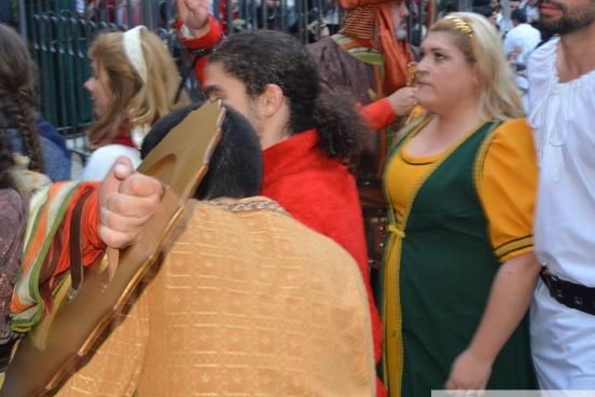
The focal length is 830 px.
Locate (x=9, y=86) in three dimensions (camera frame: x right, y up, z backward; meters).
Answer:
(-1.07, 0.42, -3.07)

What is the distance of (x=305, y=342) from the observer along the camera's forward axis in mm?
1530

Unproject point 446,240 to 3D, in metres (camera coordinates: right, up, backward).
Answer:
(0.47, -0.13, -2.67)

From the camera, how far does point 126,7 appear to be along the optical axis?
5.68m

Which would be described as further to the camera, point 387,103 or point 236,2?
point 236,2

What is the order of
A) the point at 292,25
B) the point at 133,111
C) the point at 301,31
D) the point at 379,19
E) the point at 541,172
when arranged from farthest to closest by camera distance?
1. the point at 292,25
2. the point at 301,31
3. the point at 379,19
4. the point at 133,111
5. the point at 541,172

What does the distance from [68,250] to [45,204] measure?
0.31m

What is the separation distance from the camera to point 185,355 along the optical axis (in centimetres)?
145

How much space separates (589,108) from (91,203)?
145 centimetres

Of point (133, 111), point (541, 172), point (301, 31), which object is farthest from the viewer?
point (301, 31)

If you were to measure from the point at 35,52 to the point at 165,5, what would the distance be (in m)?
2.01

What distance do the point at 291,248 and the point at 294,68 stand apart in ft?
3.21

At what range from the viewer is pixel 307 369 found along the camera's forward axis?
1.54m

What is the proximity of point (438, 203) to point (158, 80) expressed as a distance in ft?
4.12

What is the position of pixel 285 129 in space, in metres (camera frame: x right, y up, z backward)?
(-0.04, 0.20, -2.40)

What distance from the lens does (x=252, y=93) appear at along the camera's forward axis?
2368 millimetres

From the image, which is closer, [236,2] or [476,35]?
[476,35]

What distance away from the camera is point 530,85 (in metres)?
2.66

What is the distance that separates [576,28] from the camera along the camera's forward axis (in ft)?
7.72

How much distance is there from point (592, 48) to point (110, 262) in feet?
5.51

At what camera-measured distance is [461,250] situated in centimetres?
264

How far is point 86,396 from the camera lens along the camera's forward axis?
4.79ft

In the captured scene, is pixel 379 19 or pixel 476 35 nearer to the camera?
pixel 476 35
